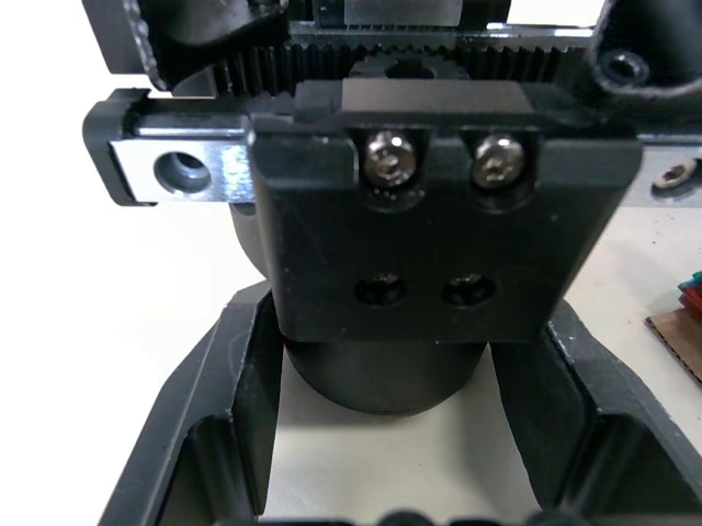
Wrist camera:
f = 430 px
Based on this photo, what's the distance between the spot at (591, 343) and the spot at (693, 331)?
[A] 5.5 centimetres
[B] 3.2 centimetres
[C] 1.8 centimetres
[A]
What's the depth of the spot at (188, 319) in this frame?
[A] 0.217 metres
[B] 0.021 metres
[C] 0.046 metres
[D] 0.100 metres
[D]
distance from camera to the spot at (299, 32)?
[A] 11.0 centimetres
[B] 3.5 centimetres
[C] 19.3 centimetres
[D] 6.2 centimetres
[D]
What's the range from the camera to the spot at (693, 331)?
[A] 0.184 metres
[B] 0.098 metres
[B]
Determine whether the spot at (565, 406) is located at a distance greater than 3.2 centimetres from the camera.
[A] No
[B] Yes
[B]
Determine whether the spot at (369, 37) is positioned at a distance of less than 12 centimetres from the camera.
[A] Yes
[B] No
[A]
